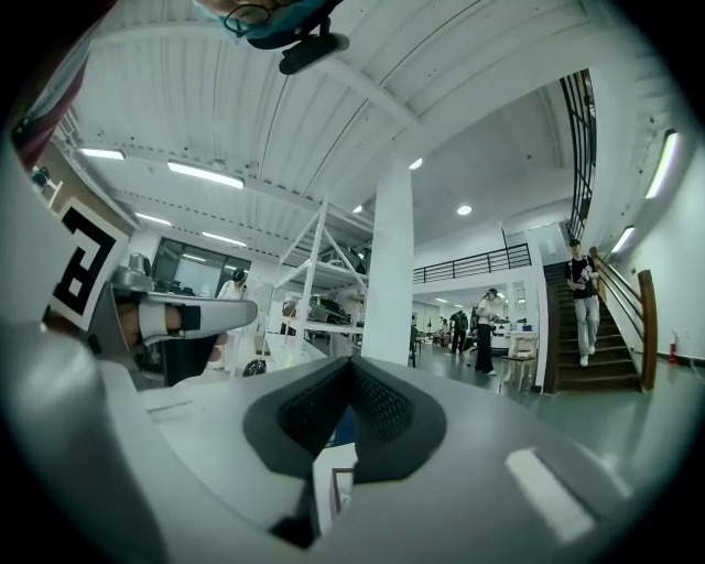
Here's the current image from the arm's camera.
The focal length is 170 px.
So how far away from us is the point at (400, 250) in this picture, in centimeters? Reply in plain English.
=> Looking through the camera, the point at (400, 250) is about 117 centimeters away.
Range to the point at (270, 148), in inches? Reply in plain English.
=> In camera coordinates, the point at (270, 148) has a depth of 65 inches.
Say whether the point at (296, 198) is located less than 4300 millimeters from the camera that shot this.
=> yes
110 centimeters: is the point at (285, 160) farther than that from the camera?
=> yes
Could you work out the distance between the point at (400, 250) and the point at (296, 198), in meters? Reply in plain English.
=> The actual distance between the point at (400, 250) and the point at (296, 198) is close to 2.10 meters.
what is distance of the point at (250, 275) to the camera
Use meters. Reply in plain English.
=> The estimated depth of the point at (250, 275) from the camera is 5.11 meters.
